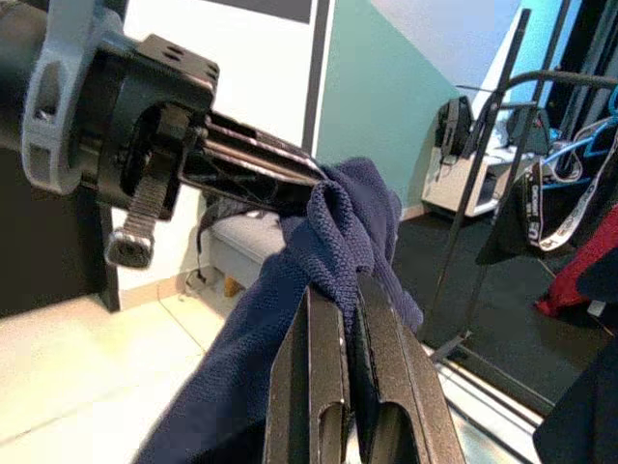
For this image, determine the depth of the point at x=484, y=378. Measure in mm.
The point at x=484, y=378 sits about 1035mm away.
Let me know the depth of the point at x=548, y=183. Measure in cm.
The camera is 68.9cm from the point at x=548, y=183.
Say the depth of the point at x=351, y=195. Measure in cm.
Maybe 12.8cm.
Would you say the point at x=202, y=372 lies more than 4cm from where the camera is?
yes
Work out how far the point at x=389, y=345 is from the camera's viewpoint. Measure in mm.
It's 75mm away.
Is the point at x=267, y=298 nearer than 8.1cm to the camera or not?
no
